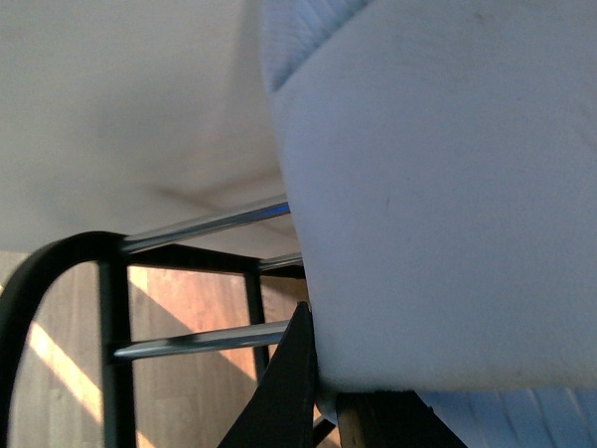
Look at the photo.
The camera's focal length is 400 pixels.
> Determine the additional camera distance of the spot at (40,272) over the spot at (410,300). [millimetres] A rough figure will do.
119 mm.
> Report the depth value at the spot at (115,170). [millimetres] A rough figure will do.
229 mm.
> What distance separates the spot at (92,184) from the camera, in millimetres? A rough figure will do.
243 mm.
